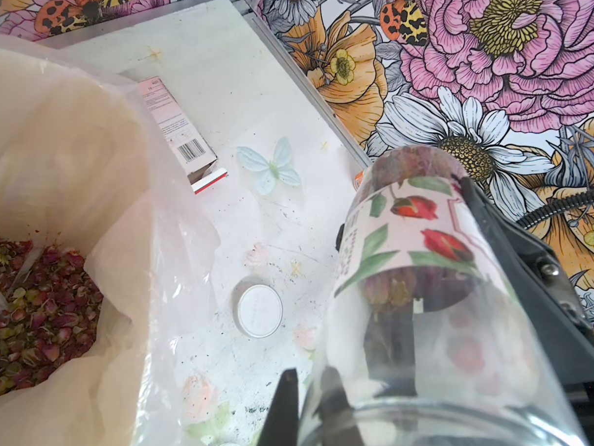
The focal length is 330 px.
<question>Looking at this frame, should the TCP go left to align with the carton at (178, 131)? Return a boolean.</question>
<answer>True</answer>
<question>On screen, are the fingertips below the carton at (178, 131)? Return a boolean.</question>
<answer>True</answer>
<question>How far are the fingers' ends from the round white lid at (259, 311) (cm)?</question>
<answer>37.1</answer>
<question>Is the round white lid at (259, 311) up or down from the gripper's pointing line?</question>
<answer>down</answer>
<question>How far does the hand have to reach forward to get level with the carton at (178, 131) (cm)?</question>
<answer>36.2</answer>
